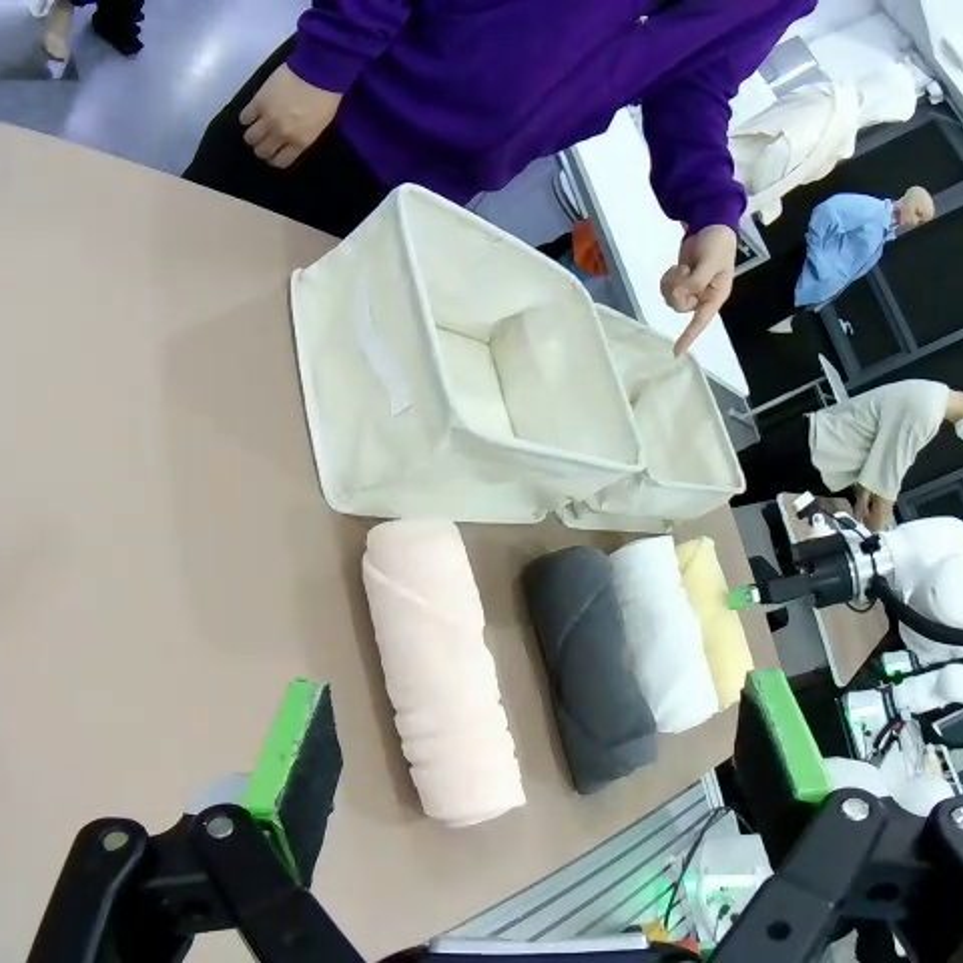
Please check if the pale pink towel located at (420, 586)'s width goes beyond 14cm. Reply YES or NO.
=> NO
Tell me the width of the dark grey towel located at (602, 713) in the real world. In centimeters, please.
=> About 7.1cm, judging by the image.
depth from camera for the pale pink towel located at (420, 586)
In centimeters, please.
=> About 48.8cm from the camera.
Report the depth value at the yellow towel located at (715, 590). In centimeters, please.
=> Close to 90.6cm.
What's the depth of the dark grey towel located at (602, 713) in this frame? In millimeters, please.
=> Around 604mm.
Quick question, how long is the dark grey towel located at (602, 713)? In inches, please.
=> Approximately 8.2in.
